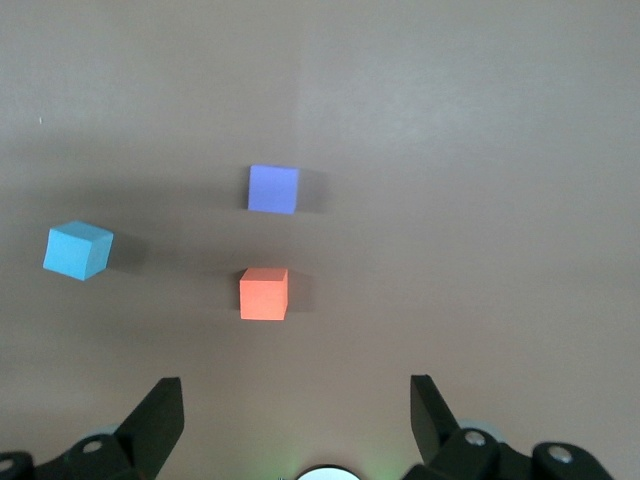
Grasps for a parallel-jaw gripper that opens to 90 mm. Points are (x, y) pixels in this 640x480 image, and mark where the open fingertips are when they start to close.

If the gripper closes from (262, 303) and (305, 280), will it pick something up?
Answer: No

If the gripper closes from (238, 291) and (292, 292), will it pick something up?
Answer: Yes

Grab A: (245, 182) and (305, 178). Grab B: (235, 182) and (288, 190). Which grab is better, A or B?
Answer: A

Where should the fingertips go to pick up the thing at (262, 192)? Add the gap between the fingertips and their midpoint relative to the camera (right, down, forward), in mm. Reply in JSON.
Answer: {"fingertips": [[246, 184], [305, 190]], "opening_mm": 82, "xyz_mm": [-65, -75, 541]}

